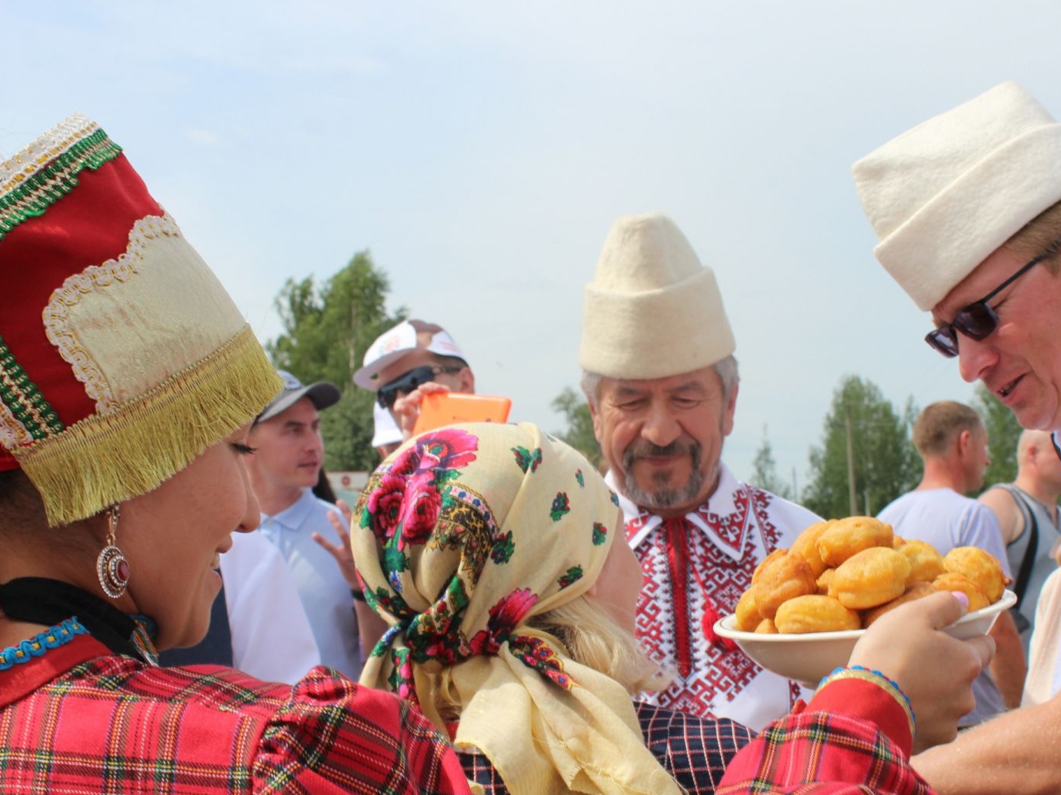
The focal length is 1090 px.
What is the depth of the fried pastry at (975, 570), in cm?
214.5
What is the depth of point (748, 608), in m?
2.262
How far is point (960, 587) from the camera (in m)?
2.061
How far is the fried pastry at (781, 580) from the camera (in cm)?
222.7
